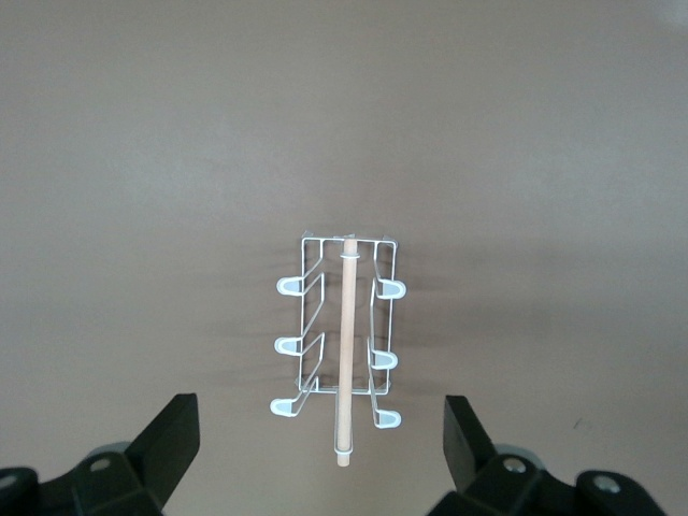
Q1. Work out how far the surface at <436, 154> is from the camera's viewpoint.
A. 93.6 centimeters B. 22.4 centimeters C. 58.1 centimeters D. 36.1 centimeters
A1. C

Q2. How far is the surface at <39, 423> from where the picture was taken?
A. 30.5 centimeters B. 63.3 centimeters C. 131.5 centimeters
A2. B

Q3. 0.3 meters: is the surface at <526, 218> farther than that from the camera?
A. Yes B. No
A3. A

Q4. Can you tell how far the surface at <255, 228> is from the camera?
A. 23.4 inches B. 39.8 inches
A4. A

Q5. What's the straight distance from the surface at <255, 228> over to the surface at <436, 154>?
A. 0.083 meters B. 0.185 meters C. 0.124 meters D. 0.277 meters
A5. D

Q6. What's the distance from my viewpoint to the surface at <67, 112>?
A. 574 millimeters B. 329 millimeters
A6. A

